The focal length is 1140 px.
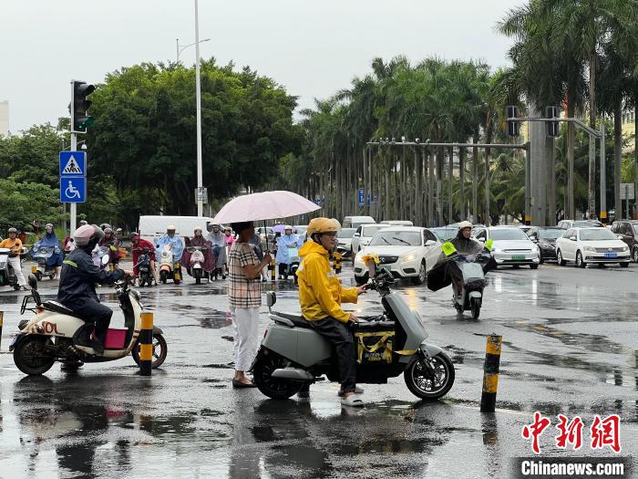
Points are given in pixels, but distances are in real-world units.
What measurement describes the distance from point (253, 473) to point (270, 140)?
199 ft

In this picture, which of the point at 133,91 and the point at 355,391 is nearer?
the point at 355,391

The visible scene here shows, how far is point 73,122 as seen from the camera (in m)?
18.8

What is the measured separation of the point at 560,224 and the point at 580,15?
12.7 metres

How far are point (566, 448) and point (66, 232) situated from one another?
4954 cm

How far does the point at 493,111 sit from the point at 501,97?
6.55 meters

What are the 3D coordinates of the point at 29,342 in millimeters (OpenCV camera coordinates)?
(-3172, 1129, 12484)

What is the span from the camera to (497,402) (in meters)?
10.3

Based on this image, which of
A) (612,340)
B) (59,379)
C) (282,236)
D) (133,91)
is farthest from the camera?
(133,91)

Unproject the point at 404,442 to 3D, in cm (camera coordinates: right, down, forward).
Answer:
(64, 152, 857)

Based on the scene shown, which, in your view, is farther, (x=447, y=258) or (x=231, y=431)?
(x=447, y=258)

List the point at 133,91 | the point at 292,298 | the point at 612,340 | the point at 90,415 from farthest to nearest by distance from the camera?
the point at 133,91, the point at 292,298, the point at 612,340, the point at 90,415

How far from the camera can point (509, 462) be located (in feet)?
25.6

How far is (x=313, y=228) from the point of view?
10250 millimetres

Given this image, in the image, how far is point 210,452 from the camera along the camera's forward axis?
8234 mm

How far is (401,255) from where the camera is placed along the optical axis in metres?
31.0

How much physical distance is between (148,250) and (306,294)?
1964 cm

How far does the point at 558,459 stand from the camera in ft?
25.6

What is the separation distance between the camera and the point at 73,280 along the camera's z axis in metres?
12.4

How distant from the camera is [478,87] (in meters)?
79.4

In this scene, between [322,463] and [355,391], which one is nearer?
[322,463]

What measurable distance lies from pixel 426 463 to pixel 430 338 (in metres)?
8.20

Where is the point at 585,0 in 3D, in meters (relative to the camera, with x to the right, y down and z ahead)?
(13.40, -12.00, 57.25)
